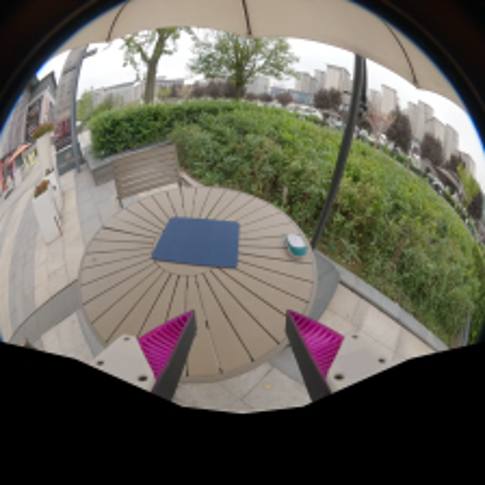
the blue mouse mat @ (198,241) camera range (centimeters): 58
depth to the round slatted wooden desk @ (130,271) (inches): 18
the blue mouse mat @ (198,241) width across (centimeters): 25
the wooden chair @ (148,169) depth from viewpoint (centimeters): 108
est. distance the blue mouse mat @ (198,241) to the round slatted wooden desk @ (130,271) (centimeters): 23
